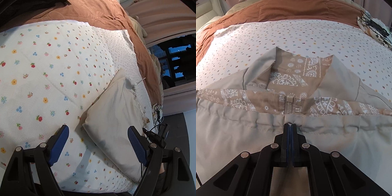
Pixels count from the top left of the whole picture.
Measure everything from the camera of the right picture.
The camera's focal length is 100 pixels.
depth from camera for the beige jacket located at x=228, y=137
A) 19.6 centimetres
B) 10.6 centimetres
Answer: B) 10.6 centimetres
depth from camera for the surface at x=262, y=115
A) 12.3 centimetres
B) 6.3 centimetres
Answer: A) 12.3 centimetres
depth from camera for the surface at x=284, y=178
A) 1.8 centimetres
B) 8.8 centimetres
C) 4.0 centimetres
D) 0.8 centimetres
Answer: B) 8.8 centimetres
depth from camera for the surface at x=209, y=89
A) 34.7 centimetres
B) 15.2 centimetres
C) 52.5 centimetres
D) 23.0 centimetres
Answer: B) 15.2 centimetres
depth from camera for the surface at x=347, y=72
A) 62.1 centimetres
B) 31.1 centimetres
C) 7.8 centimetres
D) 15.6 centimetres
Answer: D) 15.6 centimetres
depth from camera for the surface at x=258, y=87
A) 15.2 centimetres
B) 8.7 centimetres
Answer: A) 15.2 centimetres
